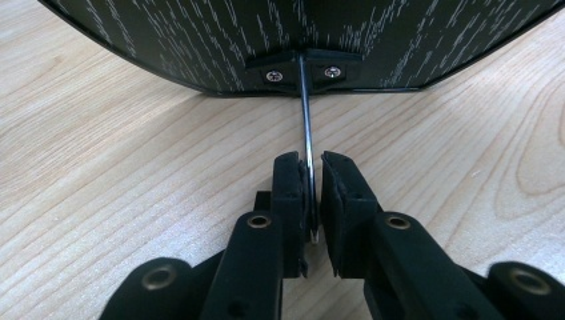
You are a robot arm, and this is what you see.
Any idea how far pixel [49, 223] is from the thin metal rod seen at [307, 120]? Answer: Approximately 0.113 meters.
Any idea how far pixel [160, 18] is from pixel [284, 74]? Answer: Approximately 0.041 meters.
Any idea how far pixel [500, 70] is from pixel [539, 84]? Answer: Approximately 0.016 meters.
Any idea how far pixel [219, 183] is from pixel [295, 187]? Answer: Approximately 0.052 meters.
